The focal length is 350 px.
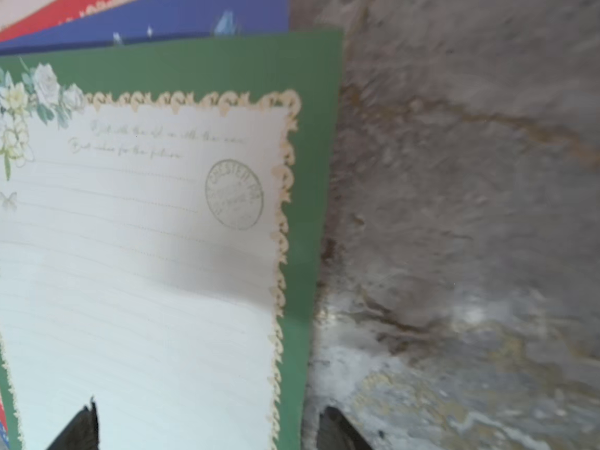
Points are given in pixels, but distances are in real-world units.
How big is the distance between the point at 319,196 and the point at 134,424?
13.5 cm

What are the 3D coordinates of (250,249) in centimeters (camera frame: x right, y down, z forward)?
(-1.7, 0.8, 11.4)

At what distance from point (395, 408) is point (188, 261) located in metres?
0.081

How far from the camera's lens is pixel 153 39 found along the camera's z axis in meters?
0.097

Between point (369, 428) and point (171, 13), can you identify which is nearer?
point (171, 13)

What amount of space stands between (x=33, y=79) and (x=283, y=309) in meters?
0.118

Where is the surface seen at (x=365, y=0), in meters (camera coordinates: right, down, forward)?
(0.014, -0.050, 0.091)

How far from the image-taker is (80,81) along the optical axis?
10.5 centimetres

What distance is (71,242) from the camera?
0.127 meters

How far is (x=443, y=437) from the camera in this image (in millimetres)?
123

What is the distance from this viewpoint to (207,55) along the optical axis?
9.7cm

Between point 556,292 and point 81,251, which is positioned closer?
point 556,292

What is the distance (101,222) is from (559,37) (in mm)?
136

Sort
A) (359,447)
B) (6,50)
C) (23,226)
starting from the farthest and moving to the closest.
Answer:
(23,226) > (6,50) > (359,447)

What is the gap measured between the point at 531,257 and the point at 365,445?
2.32 inches

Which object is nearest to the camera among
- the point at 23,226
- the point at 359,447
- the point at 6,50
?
the point at 359,447

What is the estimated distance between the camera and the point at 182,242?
4.62 inches

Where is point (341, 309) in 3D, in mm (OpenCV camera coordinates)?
(11, 25, 117)

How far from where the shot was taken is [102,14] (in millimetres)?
97

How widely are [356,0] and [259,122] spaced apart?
0.115ft

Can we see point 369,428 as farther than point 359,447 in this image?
Yes

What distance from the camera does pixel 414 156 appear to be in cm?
10.0

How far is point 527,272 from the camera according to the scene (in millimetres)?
104
